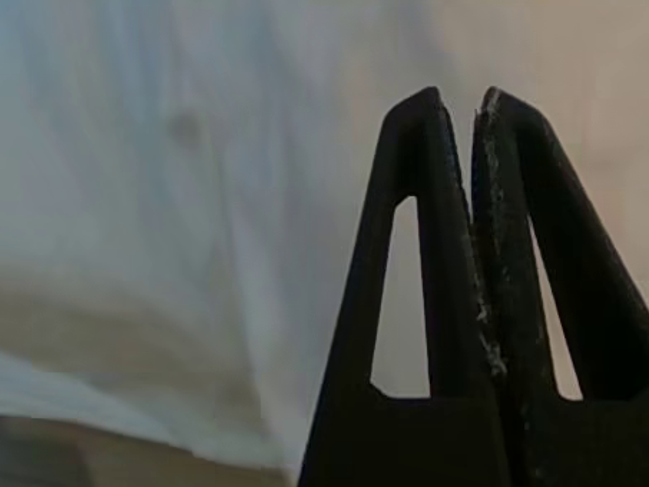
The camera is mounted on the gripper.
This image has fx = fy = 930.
If you stretched a string from the spot at pixel (16, 242) straight to the spot at pixel (277, 365), how long would it be? I need it in centimeters. 21.1 centimeters
need distance the spot at pixel (205, 416) to the spot at pixel (40, 371)
I need it in centimeters. 11.6 centimeters
For this photo, is the spot at pixel (315, 292) or the spot at pixel (217, 205) closer to the camera? the spot at pixel (315, 292)
Do you think the spot at pixel (16, 242) or the spot at pixel (40, 371) is closer to the camera? the spot at pixel (16, 242)
In this picture, how far from the camera is the spot at pixel (39, 9)? I need it in centimeters. 43.6 centimeters
I need to know: is the spot at pixel (205, 416) over 100 centimeters from the camera? no
How far off is the spot at pixel (277, 365) from whoever took this picture? I need it in centimeters. 30.8 centimeters
